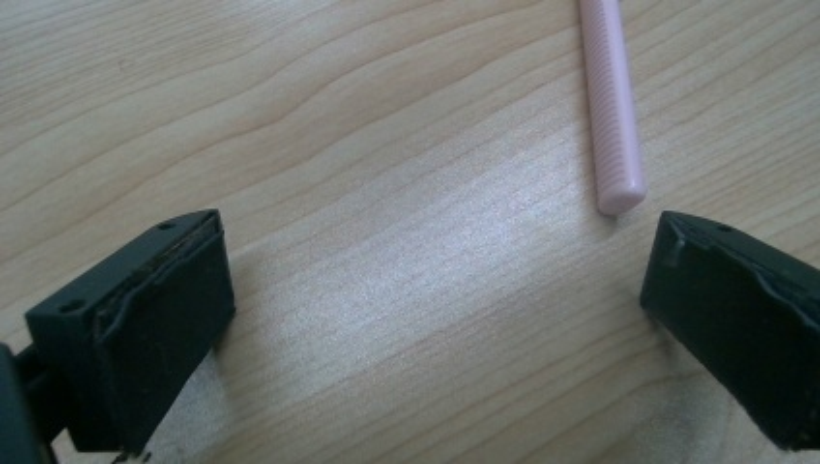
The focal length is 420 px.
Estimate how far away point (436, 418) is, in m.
0.088
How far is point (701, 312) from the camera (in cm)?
7.3
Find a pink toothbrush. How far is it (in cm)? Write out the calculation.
Position in the image: (612, 107)
Edge pixels: (587, 109), (634, 105)
Size in the image = √((634 − 587)² + (109 − 105)²) = 47 px
Actual size ≈ 1.2 cm
Distance = focal length × actual size / size in the image = 420 × 1.2 / 47 = 10.7 cm
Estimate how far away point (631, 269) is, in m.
0.102
